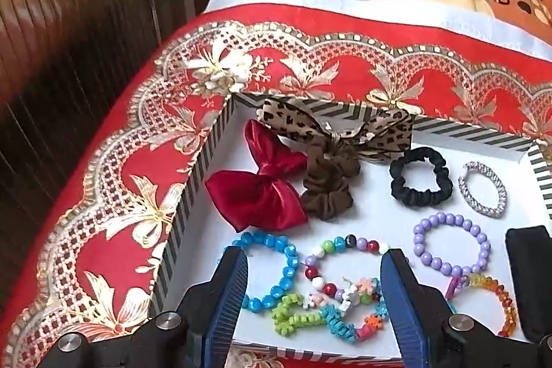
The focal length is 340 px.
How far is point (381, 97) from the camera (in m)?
0.395
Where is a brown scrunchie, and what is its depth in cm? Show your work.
Position in the image: (333, 161)
Edge pixels: (304, 176), (348, 183)
Apparent size = √((348 − 304)² + (183 − 176)²) = 45 px
Actual size ≈ 3.7 cm
Depth = focal length × actual size ÷ apparent size = 340 × 3.7 ÷ 45 = 28.0 cm
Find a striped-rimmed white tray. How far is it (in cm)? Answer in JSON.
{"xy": [200, 235], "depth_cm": 25.6}
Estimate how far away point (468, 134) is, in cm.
32.9
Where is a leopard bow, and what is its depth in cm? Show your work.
Position in the image: (386, 134)
Edge pixels: (266, 125), (411, 137)
Apparent size = √((411 − 266)² + (137 − 125)²) = 145 px
Actual size ≈ 13.1 cm
Depth = focal length × actual size ÷ apparent size = 340 × 13.1 ÷ 145 = 30.7 cm
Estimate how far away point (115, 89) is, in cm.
51.8
